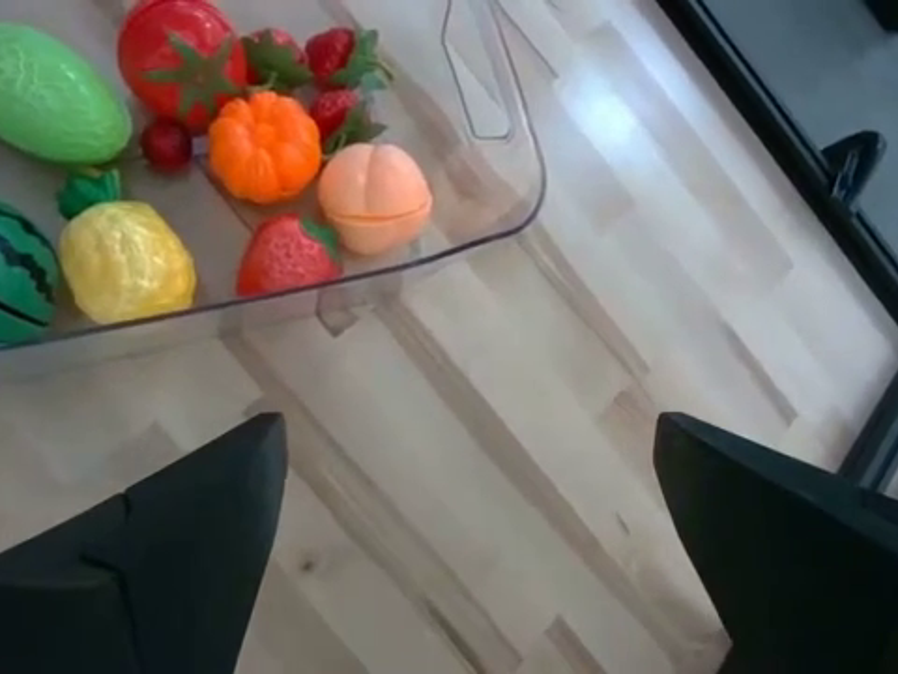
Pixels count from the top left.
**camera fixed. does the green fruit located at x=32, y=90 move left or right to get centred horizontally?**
Right.

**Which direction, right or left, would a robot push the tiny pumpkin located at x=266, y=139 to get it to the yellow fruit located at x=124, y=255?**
Left.

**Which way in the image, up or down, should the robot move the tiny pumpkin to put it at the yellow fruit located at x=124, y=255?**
Down.

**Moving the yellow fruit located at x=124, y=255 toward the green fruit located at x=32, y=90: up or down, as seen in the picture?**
Up.

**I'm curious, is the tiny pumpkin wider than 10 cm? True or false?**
False.

